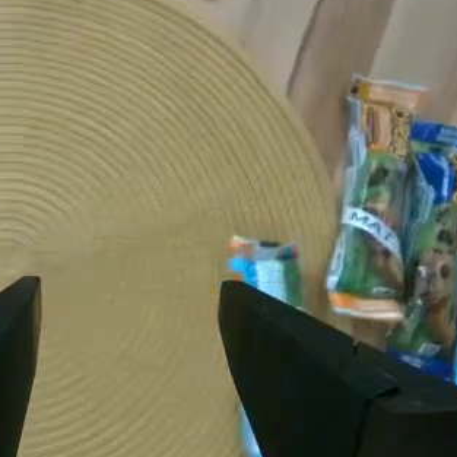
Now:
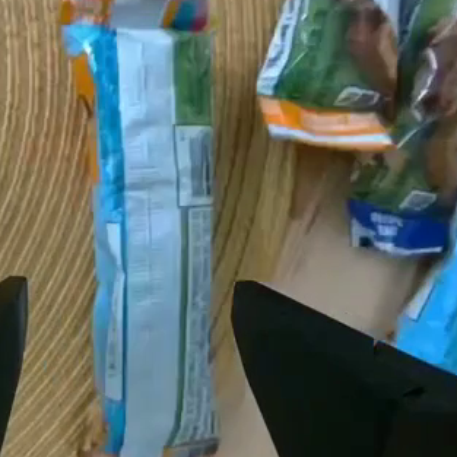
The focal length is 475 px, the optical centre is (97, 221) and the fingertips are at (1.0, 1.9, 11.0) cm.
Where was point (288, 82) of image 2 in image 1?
[343, 283]
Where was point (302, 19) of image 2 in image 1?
[347, 252]
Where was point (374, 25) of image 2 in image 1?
[386, 256]
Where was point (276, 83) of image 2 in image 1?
[337, 283]
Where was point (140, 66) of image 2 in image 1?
[268, 277]
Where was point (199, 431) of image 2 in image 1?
out of view
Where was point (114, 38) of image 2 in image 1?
[254, 265]
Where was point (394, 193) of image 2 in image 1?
[412, 344]
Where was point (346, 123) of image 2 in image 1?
[378, 306]
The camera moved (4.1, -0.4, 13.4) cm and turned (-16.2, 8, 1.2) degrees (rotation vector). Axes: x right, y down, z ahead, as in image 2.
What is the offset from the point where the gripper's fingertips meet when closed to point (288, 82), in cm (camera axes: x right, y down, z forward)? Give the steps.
Same point in image 1: (343, 283)
Lens distortion: small
Corrected for the turn = (343, 283) rotated by (16.2, -8, -1.2) degrees = (265, 144)
Disparity in y = 144 − 82 = 62 px
Pixels from centre = 144 − 221 = -77 px
Depth = (focal length × move down − pixels from centre × move ahead) / disparity = (475 × (-0.4) − (-77) × 13.4) / 62 = (-190 − (-1031.8)) / 62 = 841.8 / 62 = 13.6 cm
Right of the camera = (x − centre x) × depth / focal length = (288 − 97) × 13.6 / 475 = 5.5 cm
Down from the camera = (y − centre y) × depth / focal length = (82 − 221) × 13.6 / 475 = -4.0 cm
Offset = (right, down, depth) − fingertips = (5.5, -4.0, 13.6) − (1.0, 1.9, 11.0) = (4.5, -5.9, 2.6) cm
Between the fingers? no
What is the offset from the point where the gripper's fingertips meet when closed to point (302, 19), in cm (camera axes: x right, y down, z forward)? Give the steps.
Same point in image 1: (347, 252)
Lens distortion: small
Corrected for the turn = (347, 252) rotated by (16.2, -8, -1.2) degrees = (271, 114)
Disparity in y = 114 − 19 = 95 px
Pixels from centre = 114 − 221 = -107 px
Depth = (focal length × move down − pixels from centre × move ahead) / disparity = (475 × (-0.4) − (-107) × 13.4) / 95 = (-190 − (-1433.8)) / 95 = 1243.8 / 95 = 13.1 cm
Right of the camera = (x − centre x) × depth / focal length = (302 − 97) × 13.1 / 475 = 5.7 cm
Down from the camera = (y − centre y) × depth / focal length = (19 − 221) × 13.1 / 475 = -5.6 cm
Offset = (right, down, depth) − fingertips = (5.7, -5.6, 13.1) − (1.0, 1.9, 11.0) = (4.7, -7.5, 2.1) cm
Between the fingers? no
